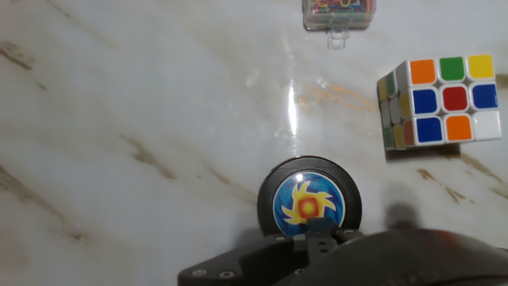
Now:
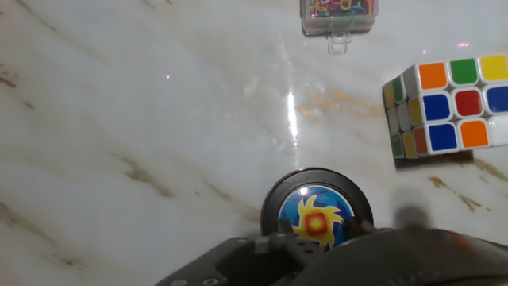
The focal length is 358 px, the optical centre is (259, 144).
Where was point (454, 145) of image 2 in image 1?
[439, 138]
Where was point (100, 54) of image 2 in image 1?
[110, 41]
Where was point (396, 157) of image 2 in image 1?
[387, 149]
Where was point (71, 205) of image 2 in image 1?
[79, 183]
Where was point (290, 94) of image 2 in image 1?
[290, 85]
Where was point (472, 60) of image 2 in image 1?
[460, 58]
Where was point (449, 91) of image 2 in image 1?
[437, 87]
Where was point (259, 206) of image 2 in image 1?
[256, 190]
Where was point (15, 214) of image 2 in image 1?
[26, 190]
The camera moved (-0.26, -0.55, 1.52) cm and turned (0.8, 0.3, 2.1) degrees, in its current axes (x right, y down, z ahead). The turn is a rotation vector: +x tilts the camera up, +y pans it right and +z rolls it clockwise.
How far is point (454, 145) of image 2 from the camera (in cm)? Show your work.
In image 1: (439, 138)
Lens distortion: small
Corrected for the turn = (439, 138) rotated by (-0.8, -0.3, -2.1) degrees = (436, 136)
Shift in x = 436 - 454 = -18 px
Pixels from centre = 436 - 259 = 177 px
Depth = (focal length × move right - pixels from centre × move ahead) / shift = (358 × (-0.26) - 177 × 1.52) / (-18) = (-93.08 - 269.04) / (-18) = -362.12 / (-18) = 20.1 cm
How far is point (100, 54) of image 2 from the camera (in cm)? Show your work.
In image 1: (110, 41)
Lens distortion: small
Corrected for the turn = (110, 41) rotated by (-0.8, -0.3, -2.1) degrees = (105, 52)
Shift in x = 105 - 100 = 5 px, too small to triangulate
Depth by eye ≈ 27.8 cm
